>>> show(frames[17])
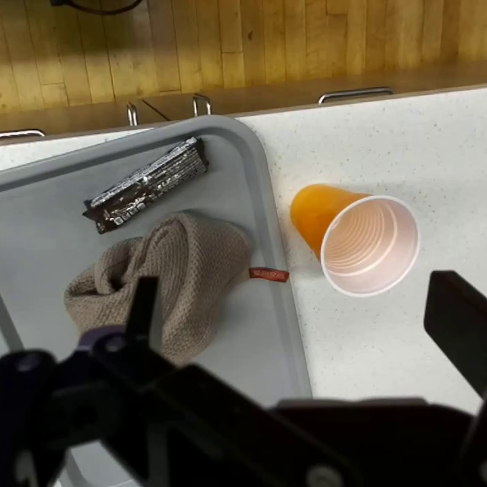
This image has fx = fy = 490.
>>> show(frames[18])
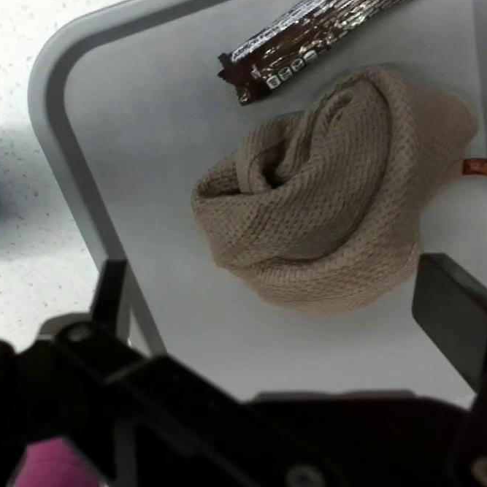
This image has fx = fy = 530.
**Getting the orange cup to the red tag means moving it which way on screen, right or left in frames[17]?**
left

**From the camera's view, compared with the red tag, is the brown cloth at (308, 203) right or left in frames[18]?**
left

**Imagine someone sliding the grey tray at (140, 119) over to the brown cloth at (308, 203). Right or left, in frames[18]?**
right

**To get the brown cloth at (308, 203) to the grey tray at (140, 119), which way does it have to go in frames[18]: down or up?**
up

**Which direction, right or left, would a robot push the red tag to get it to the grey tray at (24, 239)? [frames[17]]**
left

